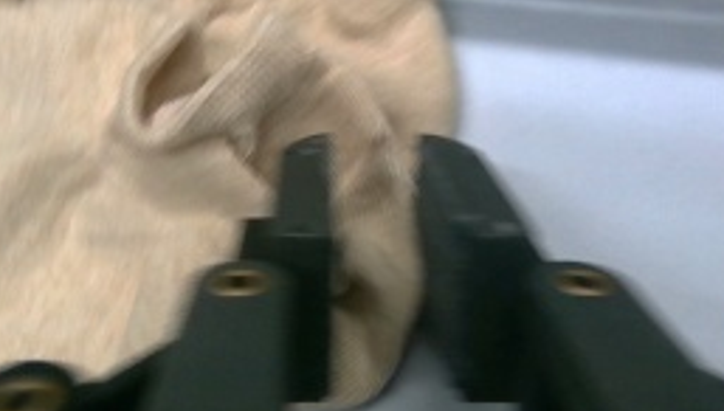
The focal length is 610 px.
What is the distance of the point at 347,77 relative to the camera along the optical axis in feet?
0.330

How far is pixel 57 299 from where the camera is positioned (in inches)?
3.81

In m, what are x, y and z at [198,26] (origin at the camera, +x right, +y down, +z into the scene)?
(-0.034, -0.037, 0.122)

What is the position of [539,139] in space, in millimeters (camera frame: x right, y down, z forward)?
(35, -13, 123)

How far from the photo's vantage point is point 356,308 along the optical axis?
8.7 cm

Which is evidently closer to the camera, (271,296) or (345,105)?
(271,296)

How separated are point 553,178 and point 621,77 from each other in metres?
0.030

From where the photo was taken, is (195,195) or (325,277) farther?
(195,195)

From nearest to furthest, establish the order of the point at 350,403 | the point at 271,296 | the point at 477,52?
the point at 271,296
the point at 350,403
the point at 477,52

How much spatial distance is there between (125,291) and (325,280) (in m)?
0.041

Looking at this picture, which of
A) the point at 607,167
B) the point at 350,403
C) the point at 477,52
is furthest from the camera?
the point at 477,52

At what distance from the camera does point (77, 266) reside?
0.100 m

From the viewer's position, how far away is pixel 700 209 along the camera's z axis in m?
0.110

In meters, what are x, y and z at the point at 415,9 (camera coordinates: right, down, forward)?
(0.011, -0.040, 0.122)

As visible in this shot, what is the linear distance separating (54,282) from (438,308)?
0.062m

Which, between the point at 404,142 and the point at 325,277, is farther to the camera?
the point at 404,142

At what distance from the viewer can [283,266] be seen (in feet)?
0.235

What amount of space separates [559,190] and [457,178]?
39 millimetres

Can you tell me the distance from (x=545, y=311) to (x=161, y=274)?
0.194 ft

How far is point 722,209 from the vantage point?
0.110m

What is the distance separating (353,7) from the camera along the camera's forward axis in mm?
121

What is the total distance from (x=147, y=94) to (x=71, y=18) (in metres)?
0.042

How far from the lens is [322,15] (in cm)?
12.5
